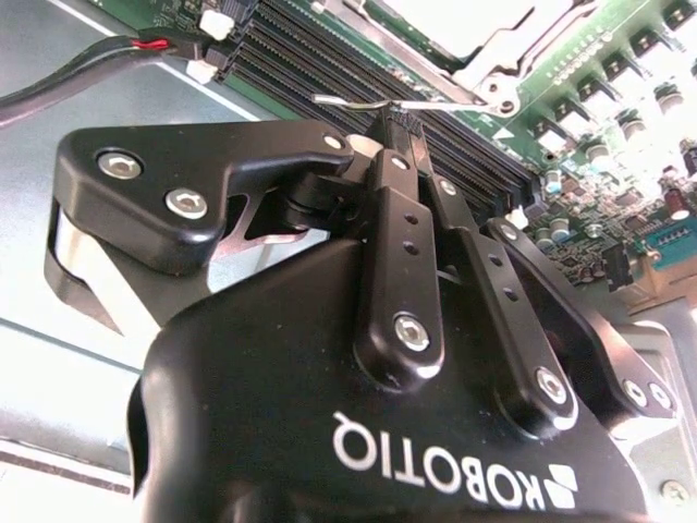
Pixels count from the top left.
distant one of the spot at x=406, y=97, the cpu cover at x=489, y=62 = the spot at x=406, y=97
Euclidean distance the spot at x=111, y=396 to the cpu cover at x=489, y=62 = 156 millimetres
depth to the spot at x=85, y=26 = 163 millimetres
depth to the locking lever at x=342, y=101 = 174 millimetres
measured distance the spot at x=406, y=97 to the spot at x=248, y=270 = 91 millimetres
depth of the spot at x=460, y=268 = 92 millimetres
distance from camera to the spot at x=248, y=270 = 161 millimetres
